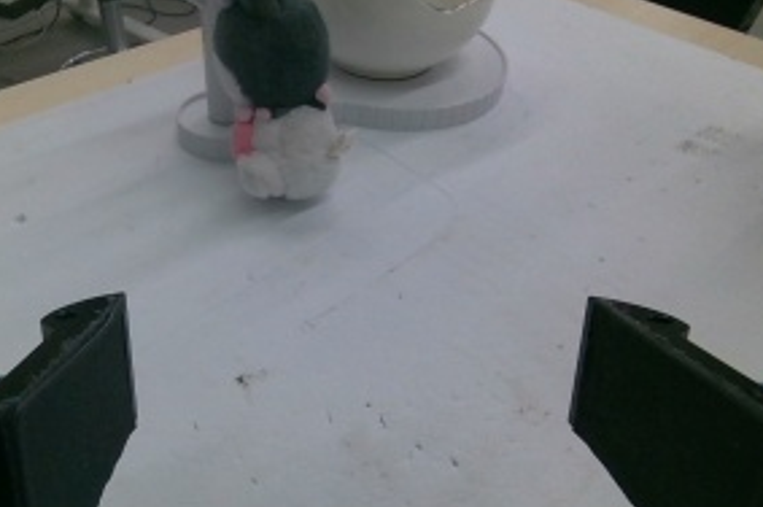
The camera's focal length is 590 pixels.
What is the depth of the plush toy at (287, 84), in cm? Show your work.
Actual size ≈ 4.5 cm
Opposite edges: (233, 94), (326, 77)
Apparent size = √((326 - 233)² + (94 - 77)²) = 95 px
Distance from the camera = focal length × actual size / apparent size = 590 × 4.5 / 95 = 27.9 cm
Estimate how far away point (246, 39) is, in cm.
26.2
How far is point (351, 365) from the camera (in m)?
0.248
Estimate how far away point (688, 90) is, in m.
0.425
